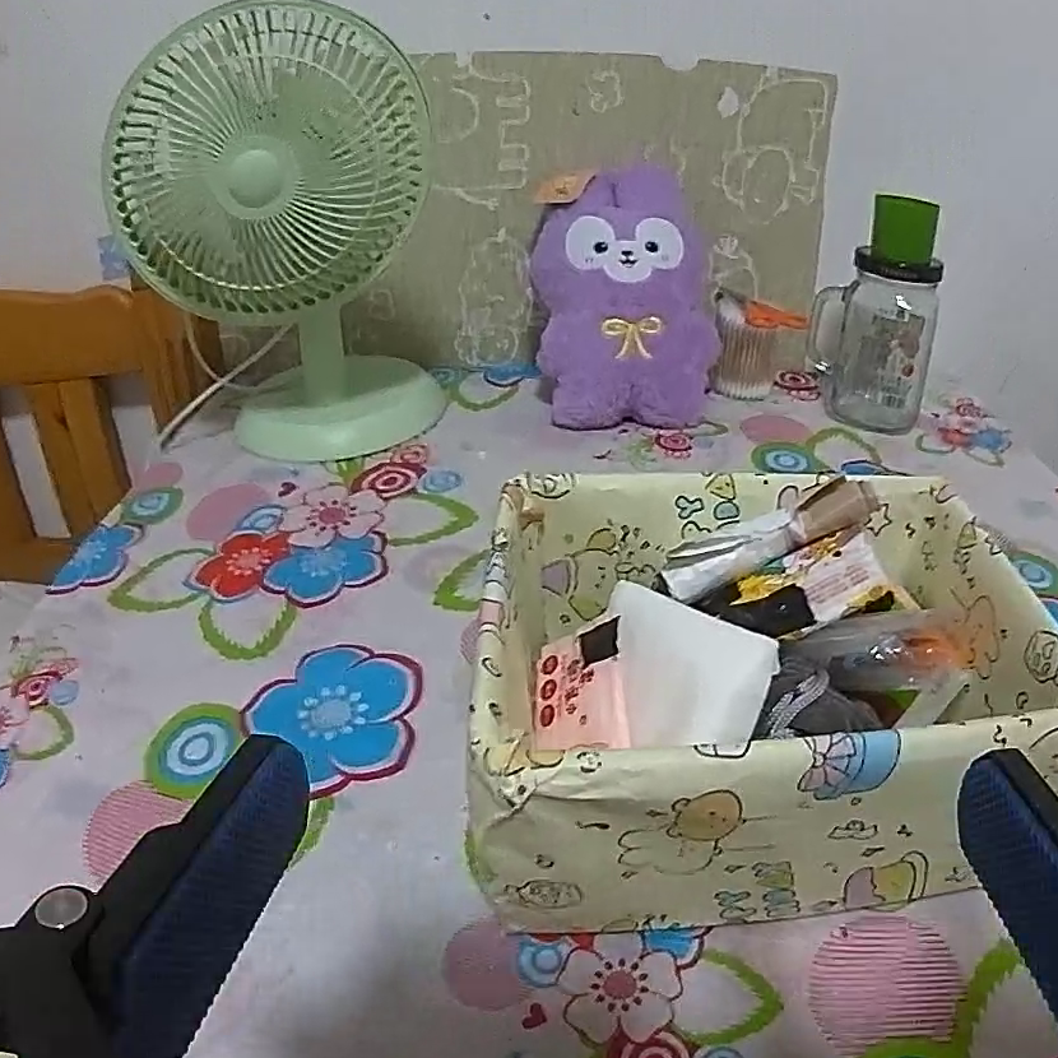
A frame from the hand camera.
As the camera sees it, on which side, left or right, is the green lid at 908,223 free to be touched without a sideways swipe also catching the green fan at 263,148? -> right
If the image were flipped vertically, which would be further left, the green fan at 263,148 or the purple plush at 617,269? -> the green fan
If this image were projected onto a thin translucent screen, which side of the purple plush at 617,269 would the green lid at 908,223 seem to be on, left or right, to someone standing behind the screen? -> left
